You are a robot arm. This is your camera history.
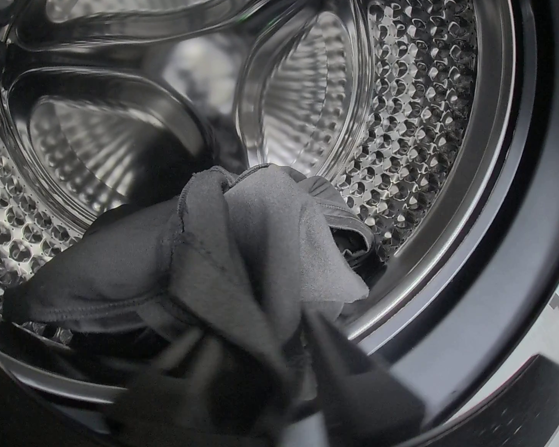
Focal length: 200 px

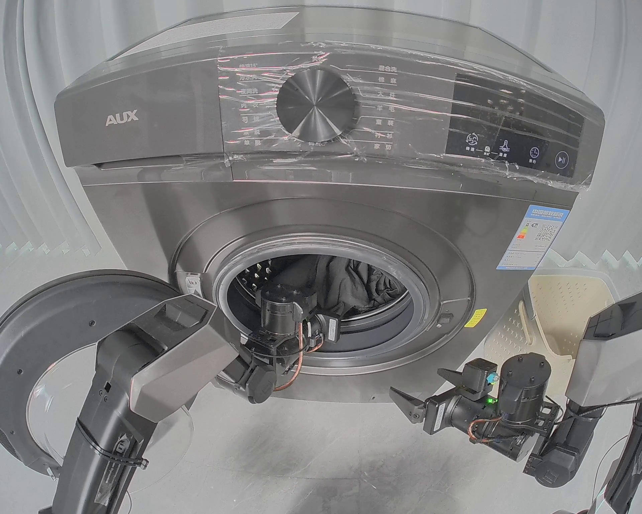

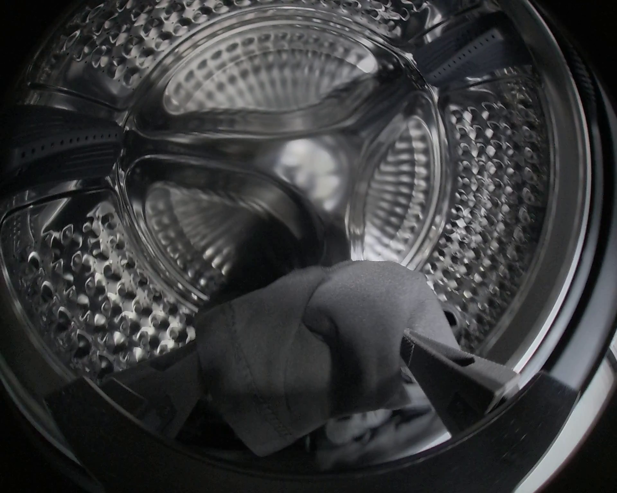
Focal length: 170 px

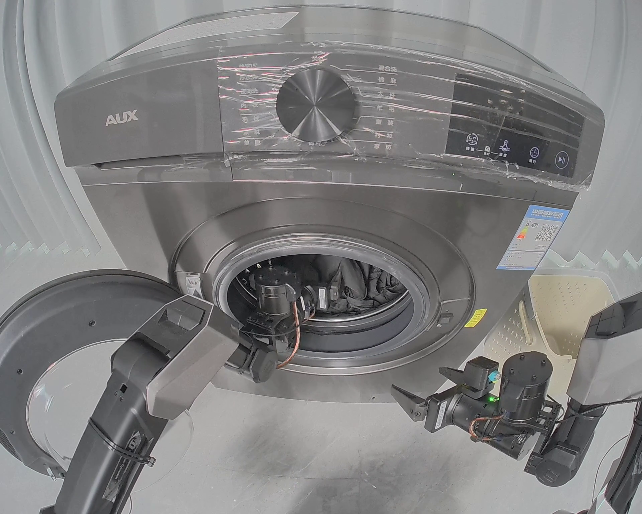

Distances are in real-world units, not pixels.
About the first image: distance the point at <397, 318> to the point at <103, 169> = 338 millimeters.
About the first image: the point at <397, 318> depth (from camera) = 115 millimeters.
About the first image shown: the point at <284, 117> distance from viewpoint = 239 millimeters.
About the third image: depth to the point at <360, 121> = 170 millimeters.
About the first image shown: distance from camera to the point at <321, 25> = 186 millimeters.
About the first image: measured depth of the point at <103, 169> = 192 millimeters.
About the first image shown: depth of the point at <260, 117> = 216 millimeters.
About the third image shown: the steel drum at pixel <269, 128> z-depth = 152 millimeters.
